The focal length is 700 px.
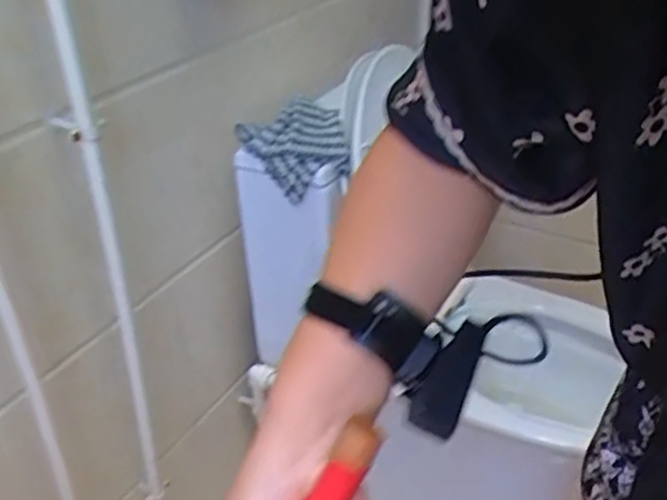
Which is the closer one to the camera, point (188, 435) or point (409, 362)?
point (409, 362)

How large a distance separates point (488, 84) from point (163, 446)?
3.242ft

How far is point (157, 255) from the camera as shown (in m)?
0.975

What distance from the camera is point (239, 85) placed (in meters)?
1.057

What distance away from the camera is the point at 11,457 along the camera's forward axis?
0.874 metres

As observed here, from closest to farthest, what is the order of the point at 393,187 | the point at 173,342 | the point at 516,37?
the point at 516,37, the point at 393,187, the point at 173,342

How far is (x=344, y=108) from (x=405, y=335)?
579mm

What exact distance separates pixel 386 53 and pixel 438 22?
657 mm

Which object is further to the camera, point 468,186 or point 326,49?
point 326,49

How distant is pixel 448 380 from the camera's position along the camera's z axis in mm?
404

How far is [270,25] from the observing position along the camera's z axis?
3.167ft

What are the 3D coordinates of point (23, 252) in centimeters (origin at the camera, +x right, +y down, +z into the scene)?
(-35.2, 0.3, 79.3)

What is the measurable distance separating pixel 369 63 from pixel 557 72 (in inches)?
28.31

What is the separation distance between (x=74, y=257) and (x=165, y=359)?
0.326 metres

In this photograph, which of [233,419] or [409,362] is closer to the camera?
[409,362]

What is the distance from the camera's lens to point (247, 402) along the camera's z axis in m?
1.276

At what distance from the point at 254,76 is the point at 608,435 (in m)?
0.697

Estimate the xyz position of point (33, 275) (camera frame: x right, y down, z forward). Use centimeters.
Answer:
(-35.2, 3.0, 81.9)

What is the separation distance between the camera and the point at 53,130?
2.540 ft

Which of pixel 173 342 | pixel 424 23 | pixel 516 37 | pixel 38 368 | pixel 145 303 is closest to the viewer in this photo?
pixel 516 37

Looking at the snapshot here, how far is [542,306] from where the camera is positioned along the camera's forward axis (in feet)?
3.750

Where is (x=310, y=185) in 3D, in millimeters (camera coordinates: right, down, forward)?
(-31, -87, 942)

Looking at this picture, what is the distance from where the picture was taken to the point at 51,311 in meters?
0.861
